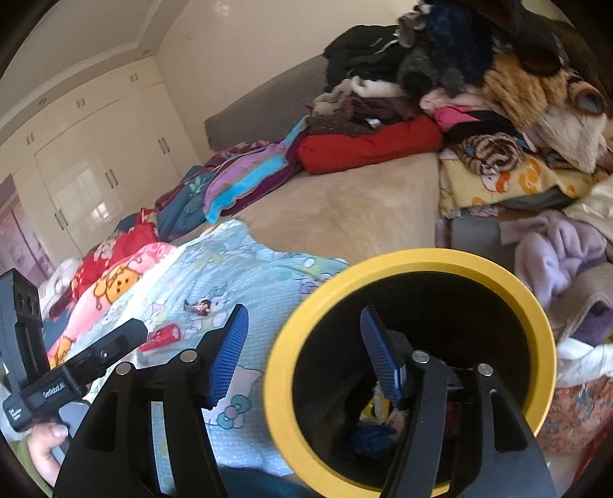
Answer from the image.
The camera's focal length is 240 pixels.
The range from the camera to the red wrapper at column 163, row 335 is 32.4 cm.
The depth of the brown wrapper at column 199, row 305 is 39.0 cm.
Relative to the camera, the spot at column 433, row 195 sits at a depth of 62.5 cm.
Relative to the camera, the spot at column 240, row 65 sits at a depth of 157.5 cm.
The 3D distance between the red wrapper at column 163, row 335 and the spot at column 185, row 151 comes to 308.0 cm.
The straight-line distance between the brown wrapper at column 199, row 305 and the spot at column 379, row 122 is 82.7 cm.
Between the spot at column 185, row 151 and the spot at column 475, row 166, the nearer to the camera turns out to be the spot at column 475, row 166.
